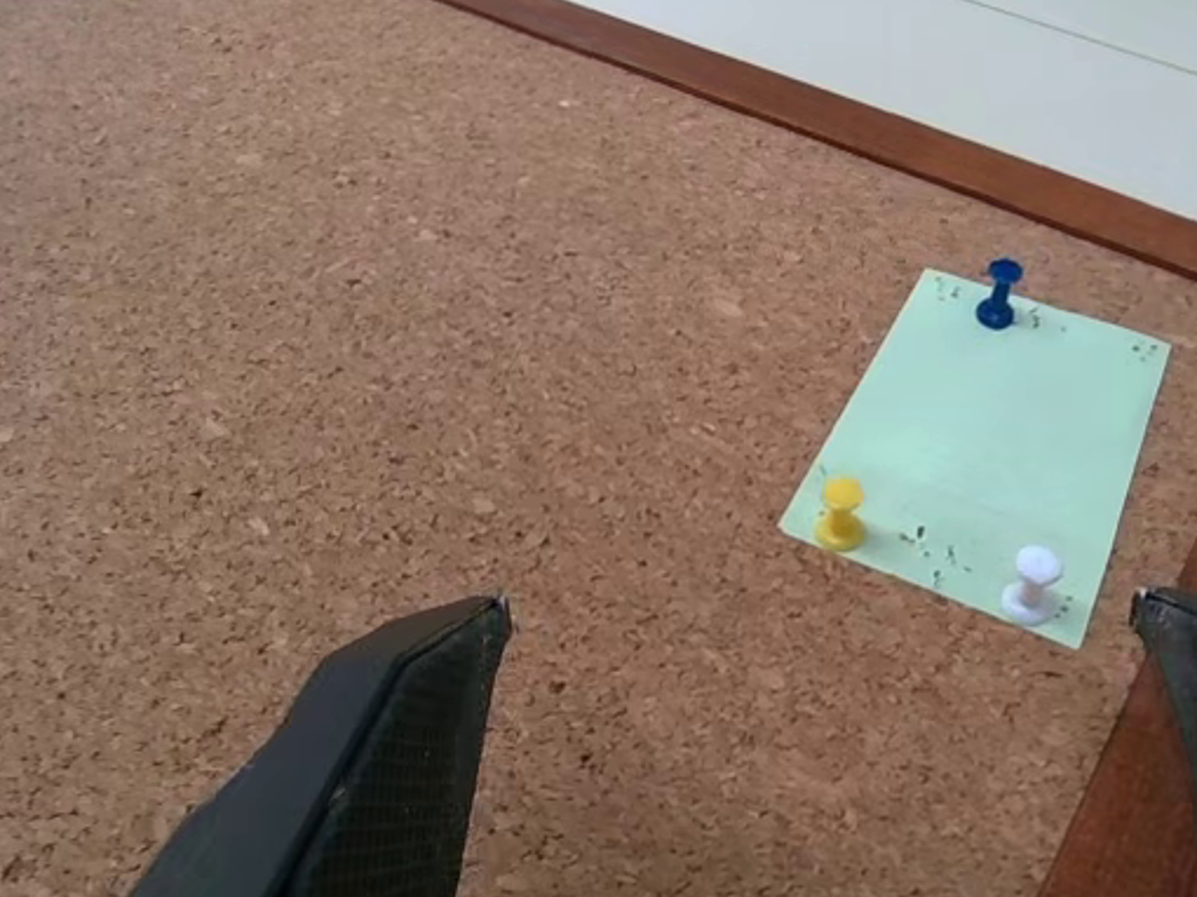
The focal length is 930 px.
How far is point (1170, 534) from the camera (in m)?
0.154
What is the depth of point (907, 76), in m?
0.254
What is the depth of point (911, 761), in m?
0.129
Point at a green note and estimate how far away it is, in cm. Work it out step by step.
Position in the image: (989, 454)
Opposite edges: (855, 390), (1125, 498)
Span in the image = √((1125 − 855)² + (498 − 390)²) = 291 px
Real span ≈ 5.1 cm
Distance from the camera = focal length × real span ÷ span in the image = 930 × 5.1 ÷ 291 = 16.3 cm
